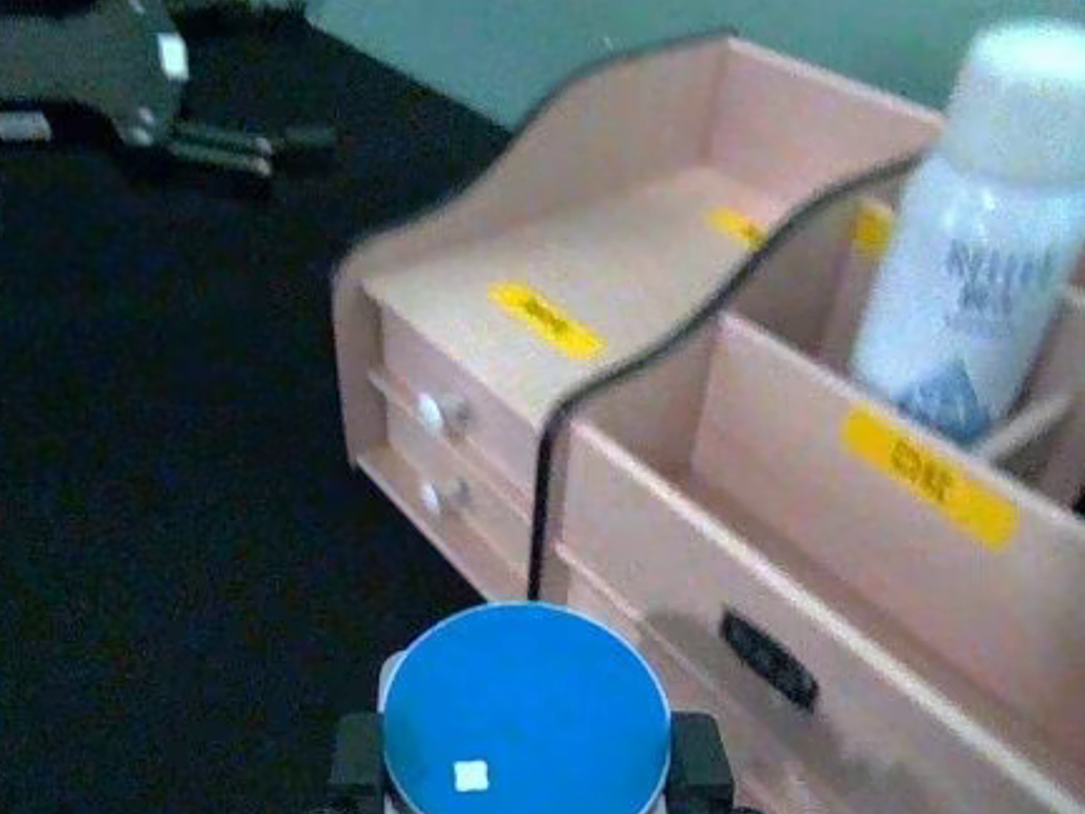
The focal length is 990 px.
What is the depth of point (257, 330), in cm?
47.0
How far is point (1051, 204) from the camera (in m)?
0.23
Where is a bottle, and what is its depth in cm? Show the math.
Pixel: (998, 207)
Edge pixels: (909, 415), (1076, 25)
Size in pixels = √((1076 − 909)² + (415 − 25)²) = 424 px
Real size ≈ 9.9 cm
Depth = focal length × real size ÷ size in pixels = 990 × 9.9 ÷ 424 = 23.1 cm
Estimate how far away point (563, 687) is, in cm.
15.9
